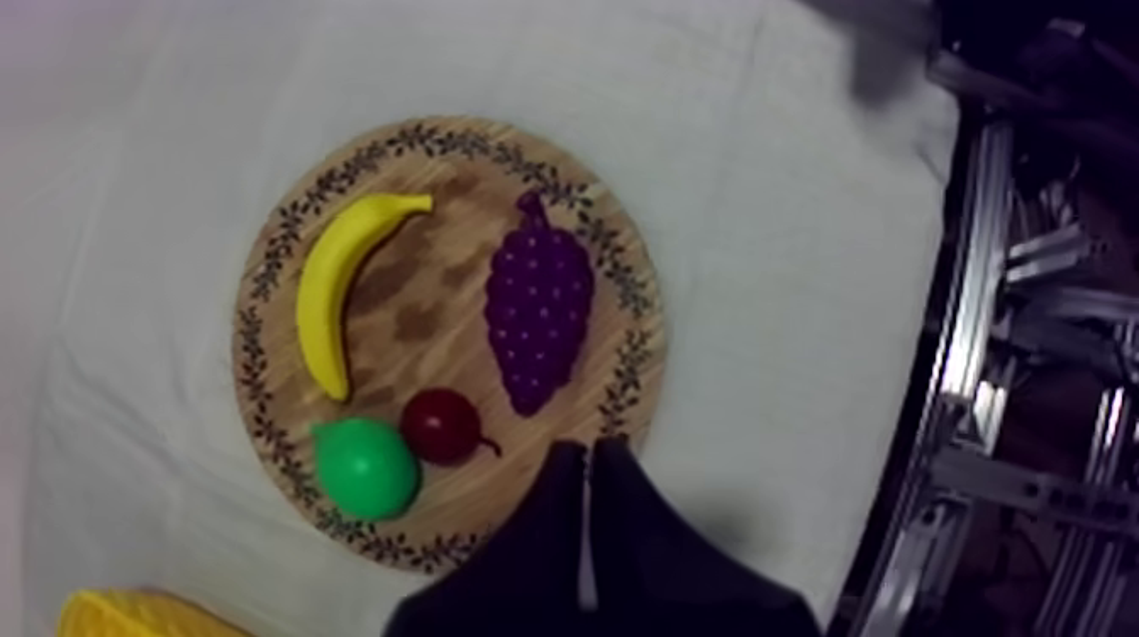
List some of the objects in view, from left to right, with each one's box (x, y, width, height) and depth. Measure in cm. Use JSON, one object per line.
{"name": "round wooden board", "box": [232, 117, 434, 456], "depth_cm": 46.1}
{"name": "yellow object", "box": [297, 195, 135, 205], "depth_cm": 43.7}
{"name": "green toy lime", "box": [314, 417, 106, 103], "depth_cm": 39.5}
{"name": "red toy cherry", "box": [400, 388, 102, 78], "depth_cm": 40.6}
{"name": "purple toy grapes", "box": [485, 191, 108, 226], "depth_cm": 39.7}
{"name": "metal frame", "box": [851, 119, 288, 518], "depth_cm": 41.4}

